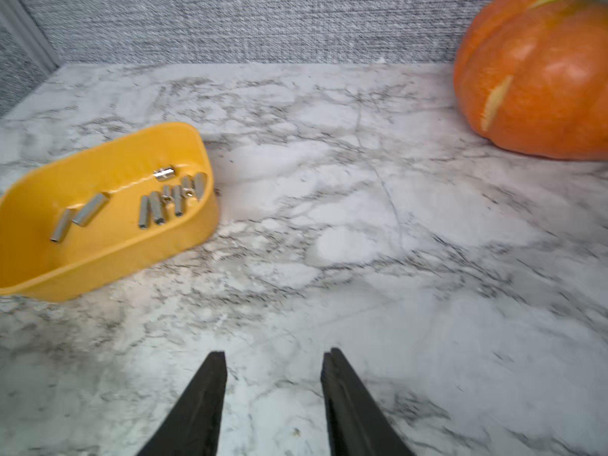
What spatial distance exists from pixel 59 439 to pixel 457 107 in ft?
1.97

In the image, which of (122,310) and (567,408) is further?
(122,310)

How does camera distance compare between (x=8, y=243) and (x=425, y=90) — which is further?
(x=425, y=90)

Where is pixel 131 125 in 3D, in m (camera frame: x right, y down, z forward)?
(-0.321, -0.177, 0.434)

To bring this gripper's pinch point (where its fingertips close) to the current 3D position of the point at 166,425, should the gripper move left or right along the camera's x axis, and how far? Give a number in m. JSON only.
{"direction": "left", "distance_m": 0.023}

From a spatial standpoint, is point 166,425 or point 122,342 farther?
point 122,342

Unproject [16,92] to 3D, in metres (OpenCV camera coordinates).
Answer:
(-0.647, -0.284, 0.492)

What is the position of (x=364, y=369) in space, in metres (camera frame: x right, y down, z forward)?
(0.052, 0.116, 0.236)

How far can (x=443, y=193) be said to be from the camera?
13.07 inches

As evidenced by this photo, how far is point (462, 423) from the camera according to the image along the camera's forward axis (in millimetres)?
218

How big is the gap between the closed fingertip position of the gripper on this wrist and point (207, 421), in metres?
0.03

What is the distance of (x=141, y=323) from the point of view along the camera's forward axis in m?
0.26

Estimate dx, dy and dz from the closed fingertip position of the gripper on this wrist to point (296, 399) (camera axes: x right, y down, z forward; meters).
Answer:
(0.003, 0.089, 0.128)

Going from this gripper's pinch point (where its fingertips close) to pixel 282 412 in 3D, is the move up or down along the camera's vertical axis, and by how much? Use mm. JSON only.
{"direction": "down", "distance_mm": 97}

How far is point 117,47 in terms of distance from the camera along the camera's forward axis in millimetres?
545

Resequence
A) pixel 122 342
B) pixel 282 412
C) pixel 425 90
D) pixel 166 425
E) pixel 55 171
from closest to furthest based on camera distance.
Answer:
pixel 166 425 → pixel 282 412 → pixel 122 342 → pixel 55 171 → pixel 425 90

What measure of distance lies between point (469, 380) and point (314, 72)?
48.0 centimetres

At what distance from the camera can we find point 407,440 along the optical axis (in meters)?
0.21

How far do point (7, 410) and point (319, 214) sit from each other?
36.5cm

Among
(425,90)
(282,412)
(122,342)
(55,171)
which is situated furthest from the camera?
(425,90)

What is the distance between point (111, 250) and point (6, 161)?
0.42m

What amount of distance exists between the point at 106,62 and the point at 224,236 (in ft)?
2.12

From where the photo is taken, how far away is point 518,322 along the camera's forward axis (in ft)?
0.84

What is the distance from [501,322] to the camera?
0.839 feet

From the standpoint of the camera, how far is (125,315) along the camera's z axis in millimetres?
259

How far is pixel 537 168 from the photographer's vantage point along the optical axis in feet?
1.13

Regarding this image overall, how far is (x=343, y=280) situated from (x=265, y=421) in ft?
0.46
